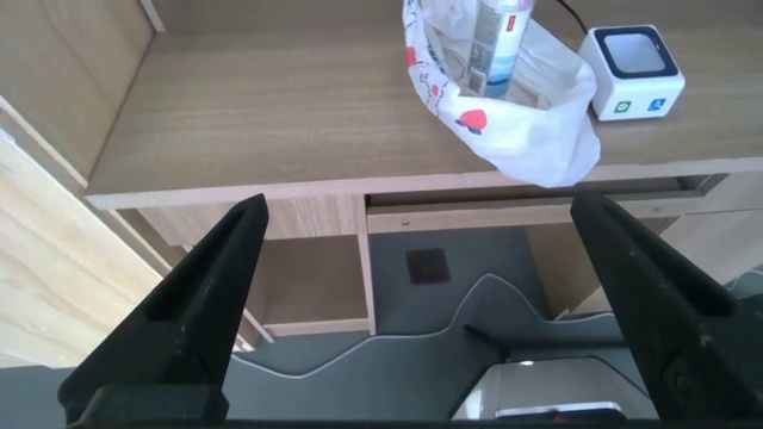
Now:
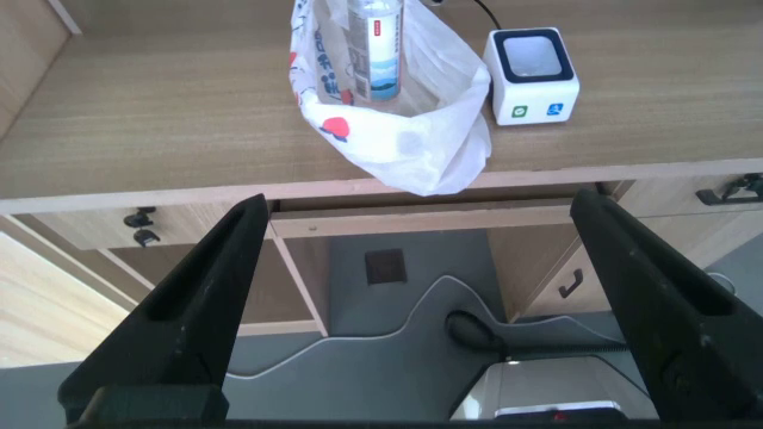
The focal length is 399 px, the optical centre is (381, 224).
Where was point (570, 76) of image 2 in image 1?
[675, 72]
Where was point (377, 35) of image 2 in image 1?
[509, 30]
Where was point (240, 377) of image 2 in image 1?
[290, 376]
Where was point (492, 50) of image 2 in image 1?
[594, 47]
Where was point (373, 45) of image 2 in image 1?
[502, 41]
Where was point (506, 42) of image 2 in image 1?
[606, 39]
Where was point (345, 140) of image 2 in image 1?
[479, 132]
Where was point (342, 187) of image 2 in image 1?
[455, 180]
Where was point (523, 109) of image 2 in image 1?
[627, 104]
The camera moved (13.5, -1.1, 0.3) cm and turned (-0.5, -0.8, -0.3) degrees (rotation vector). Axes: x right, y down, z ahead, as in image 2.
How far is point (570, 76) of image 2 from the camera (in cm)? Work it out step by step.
Match in image 1: (675, 72)
Lens distortion: small
Without the rotation = (675, 72) rotated by (0.5, 0.8, 0.3) degrees = (686, 68)
Parallax in x = 686 - 570 = 116 px
Pixels from centre = 686 - 381 = 305 px
Depth = (focal length * move right - pixels from centre * move ahead) / parallax = (399 * 13.5 - 305 * 0.3) / 116 = (5386.5 - 91.5) / 116 = 5295 / 116 = 45.6 cm
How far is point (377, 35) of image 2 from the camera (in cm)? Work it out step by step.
Match in image 1: (509, 30)
Lens distortion: small
Without the rotation = (509, 30) rotated by (0.5, 0.8, 0.3) degrees = (517, 25)
Parallax in x = 517 - 377 = 140 px
Pixels from centre = 517 - 381 = 136 px
Depth = (focal length * move right - pixels from centre * move ahead) / parallax = (399 * 13.5 - 136 * 0.3) / 140 = (5386.5 - 40.8) / 140 = 5345.7 / 140 = 38.2 cm
